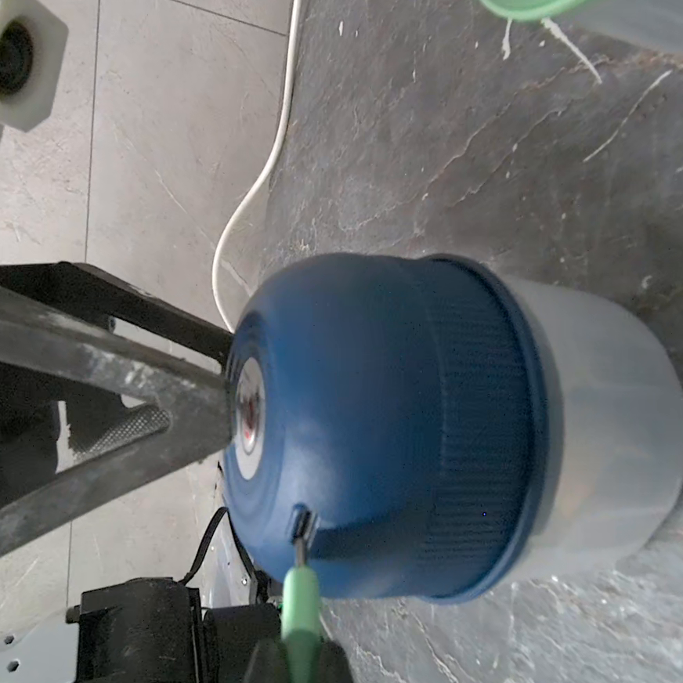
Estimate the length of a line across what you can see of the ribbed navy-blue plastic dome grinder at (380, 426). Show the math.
True span ≈ 7.3 cm
Endpoints: (234, 420), (547, 433)
Span in pixels = √((547 - 234)² + (433 - 420)²) = 313 px
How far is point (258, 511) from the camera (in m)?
0.121
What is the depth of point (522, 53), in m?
0.209
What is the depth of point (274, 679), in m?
0.077
